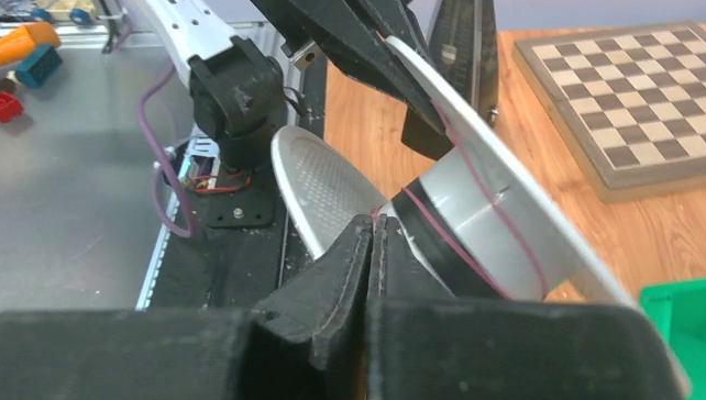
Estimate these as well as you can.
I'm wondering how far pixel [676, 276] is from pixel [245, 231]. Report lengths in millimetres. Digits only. 435
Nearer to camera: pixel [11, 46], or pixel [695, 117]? pixel [695, 117]
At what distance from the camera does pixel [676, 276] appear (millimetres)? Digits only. 438
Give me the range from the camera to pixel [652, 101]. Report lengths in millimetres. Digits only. 557
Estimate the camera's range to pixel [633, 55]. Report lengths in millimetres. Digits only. 618
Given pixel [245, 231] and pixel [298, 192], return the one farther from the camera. pixel [245, 231]
